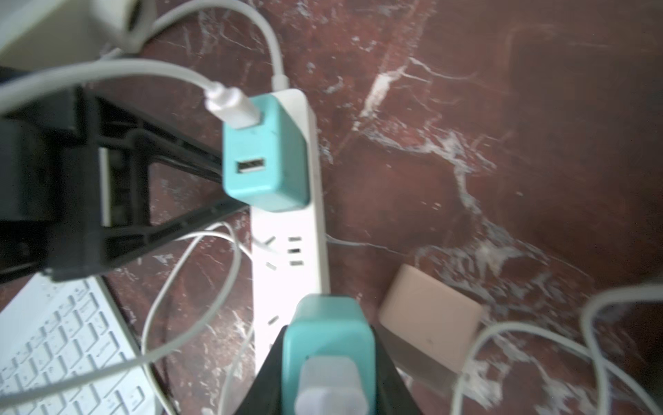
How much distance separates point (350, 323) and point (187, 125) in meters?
0.197

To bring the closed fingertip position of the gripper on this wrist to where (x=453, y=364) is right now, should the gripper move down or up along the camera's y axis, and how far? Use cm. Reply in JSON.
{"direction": "down", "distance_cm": 1.9}

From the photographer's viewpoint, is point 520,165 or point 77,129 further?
point 520,165

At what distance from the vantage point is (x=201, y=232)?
6.79 inches

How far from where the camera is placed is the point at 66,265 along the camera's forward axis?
0.080 m

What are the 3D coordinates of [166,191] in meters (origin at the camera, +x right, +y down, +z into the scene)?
(-0.127, -0.010, 0.186)

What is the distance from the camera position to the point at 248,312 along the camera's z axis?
0.521ft

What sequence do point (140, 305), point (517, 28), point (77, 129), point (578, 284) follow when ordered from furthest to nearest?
point (140, 305)
point (517, 28)
point (578, 284)
point (77, 129)

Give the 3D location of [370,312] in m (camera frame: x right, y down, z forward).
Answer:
(0.028, 0.062, 0.144)

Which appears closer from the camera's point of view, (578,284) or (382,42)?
(578,284)

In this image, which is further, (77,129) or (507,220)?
(507,220)

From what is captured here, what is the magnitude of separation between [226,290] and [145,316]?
71 mm

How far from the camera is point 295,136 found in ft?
0.375

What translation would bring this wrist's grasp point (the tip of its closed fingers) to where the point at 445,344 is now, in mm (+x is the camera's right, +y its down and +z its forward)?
(57, 12, 16)

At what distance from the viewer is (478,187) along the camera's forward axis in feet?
0.468

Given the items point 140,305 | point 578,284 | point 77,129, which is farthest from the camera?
point 140,305

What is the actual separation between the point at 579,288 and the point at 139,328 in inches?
11.18

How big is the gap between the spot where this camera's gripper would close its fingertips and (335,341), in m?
0.034

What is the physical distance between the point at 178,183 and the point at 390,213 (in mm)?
164

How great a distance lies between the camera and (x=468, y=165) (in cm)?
14.6

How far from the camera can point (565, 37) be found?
0.146 meters

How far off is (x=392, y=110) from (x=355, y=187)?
56 mm

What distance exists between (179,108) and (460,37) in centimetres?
22.1

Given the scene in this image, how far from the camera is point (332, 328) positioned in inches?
2.57

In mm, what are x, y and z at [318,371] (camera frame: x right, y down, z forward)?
(-2, 39, 59)

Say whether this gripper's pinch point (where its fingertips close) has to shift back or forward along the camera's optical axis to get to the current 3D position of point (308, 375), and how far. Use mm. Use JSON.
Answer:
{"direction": "back", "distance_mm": 38}

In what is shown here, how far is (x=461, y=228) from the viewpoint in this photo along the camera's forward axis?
0.463 feet
